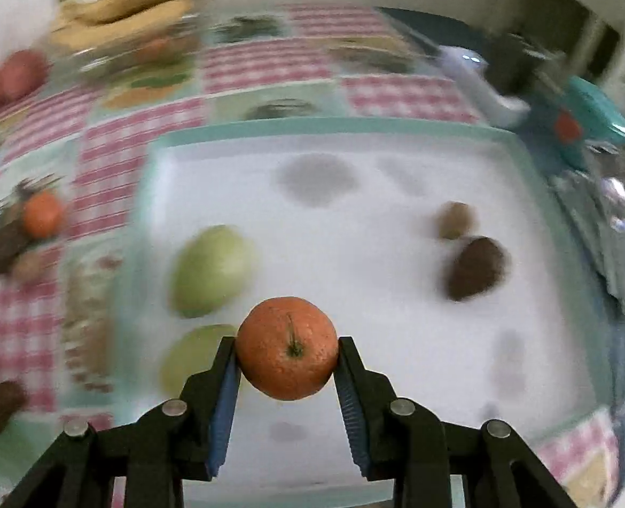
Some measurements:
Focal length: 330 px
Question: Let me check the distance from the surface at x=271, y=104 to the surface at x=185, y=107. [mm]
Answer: 77 mm

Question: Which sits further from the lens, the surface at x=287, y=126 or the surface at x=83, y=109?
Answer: the surface at x=83, y=109

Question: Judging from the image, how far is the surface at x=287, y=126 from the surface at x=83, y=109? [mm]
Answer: 231 mm

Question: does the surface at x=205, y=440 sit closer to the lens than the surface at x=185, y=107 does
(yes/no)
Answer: yes

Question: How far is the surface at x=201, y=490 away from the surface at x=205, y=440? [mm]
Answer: 108 mm

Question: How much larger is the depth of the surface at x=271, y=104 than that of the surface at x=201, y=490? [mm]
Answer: 126 mm

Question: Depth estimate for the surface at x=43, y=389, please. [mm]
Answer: 144 mm

